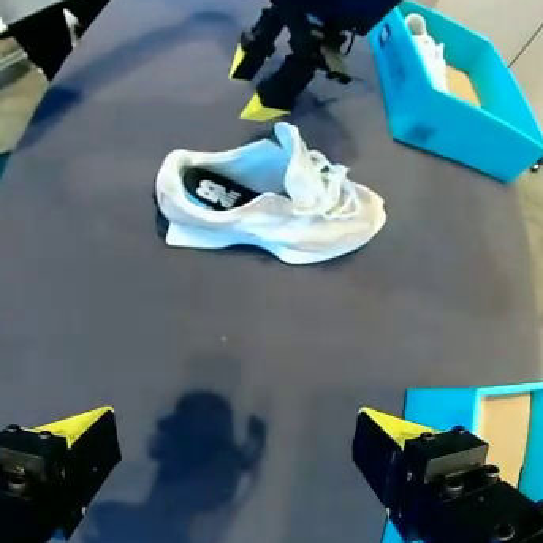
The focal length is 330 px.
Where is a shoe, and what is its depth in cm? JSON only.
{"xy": [276, 197], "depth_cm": 31.6}
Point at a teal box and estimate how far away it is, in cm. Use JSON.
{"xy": [497, 140], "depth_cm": 40.1}
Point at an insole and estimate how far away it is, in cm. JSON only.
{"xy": [217, 192], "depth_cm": 36.3}
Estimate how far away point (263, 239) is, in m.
0.39
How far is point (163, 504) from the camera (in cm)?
34.2
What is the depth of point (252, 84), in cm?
49.5
